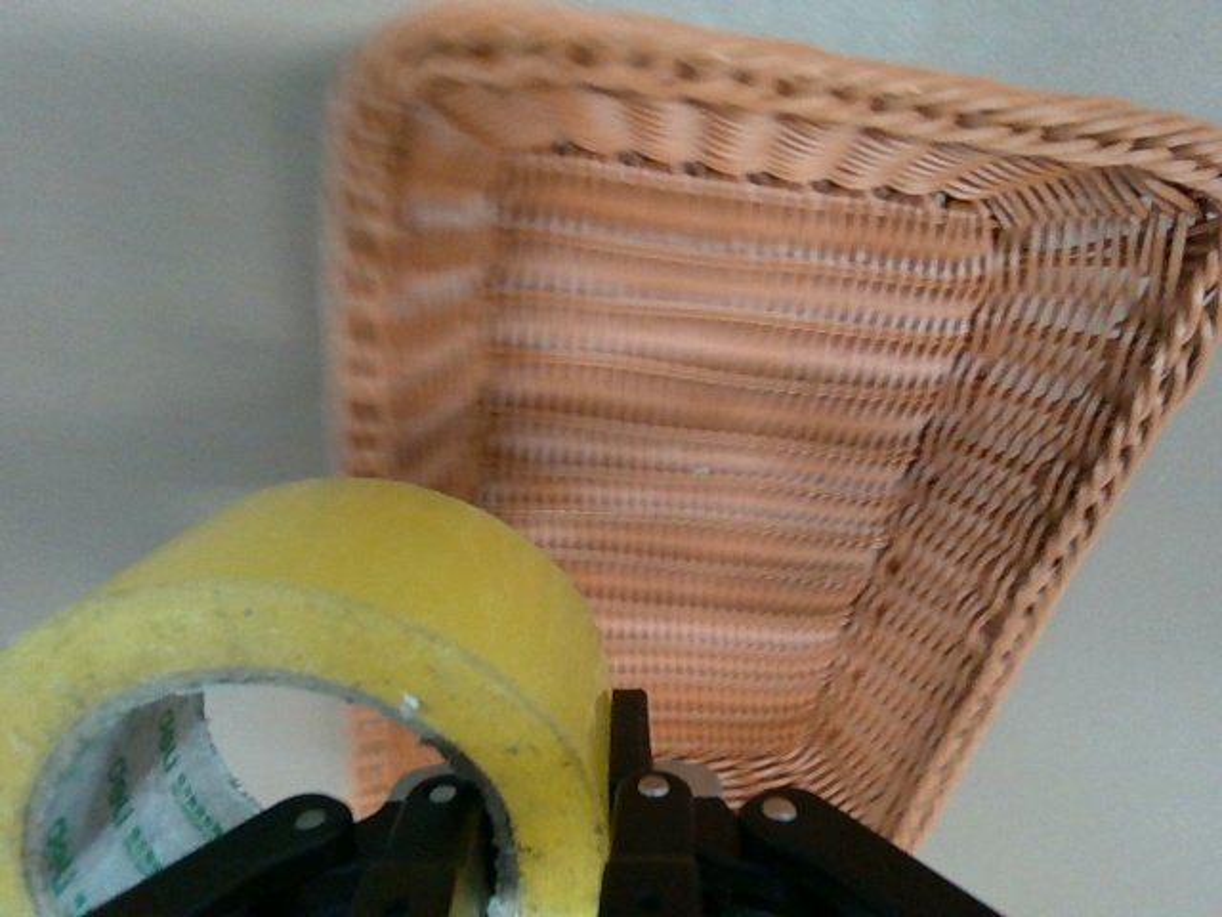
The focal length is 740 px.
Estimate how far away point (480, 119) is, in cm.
19.7
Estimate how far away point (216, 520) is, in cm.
12.8
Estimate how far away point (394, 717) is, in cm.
10.8
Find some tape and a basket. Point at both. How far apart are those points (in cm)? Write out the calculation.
Tape: at (346, 612), depth ≈ 10.2 cm
Basket: at (764, 134), depth ≈ 20.8 cm
Difference across the image ≈ 13.8 cm
Depth difference = 20.8 − 10.2 = 10.6 cm
Distance = √(difference across the image² + depth difference²) = √(13.8² + 10.6²) = 17.4 cm
